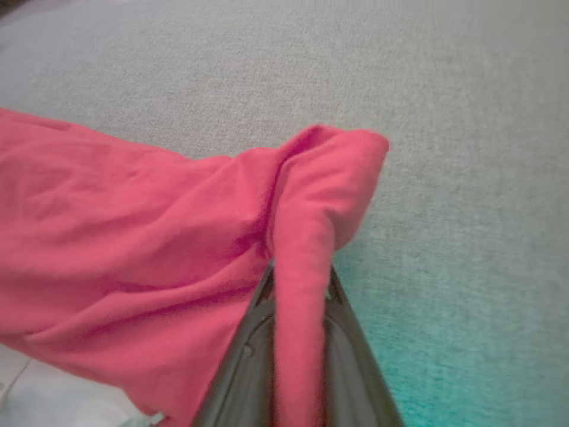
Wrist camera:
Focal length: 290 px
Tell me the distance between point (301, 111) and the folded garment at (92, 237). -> 123 mm.
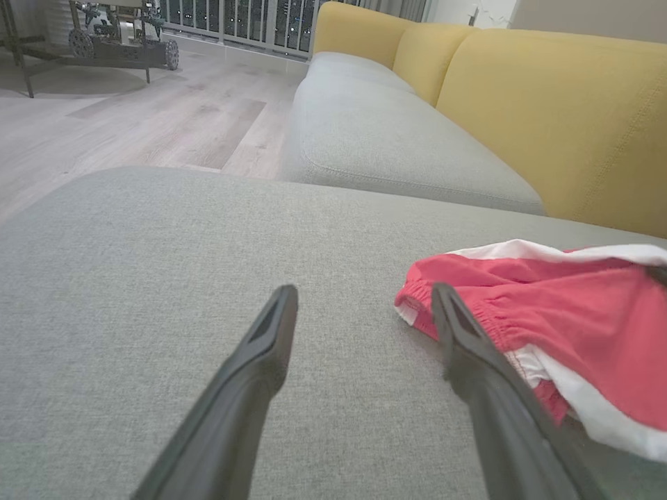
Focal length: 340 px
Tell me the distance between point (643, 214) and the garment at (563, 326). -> 671 mm.
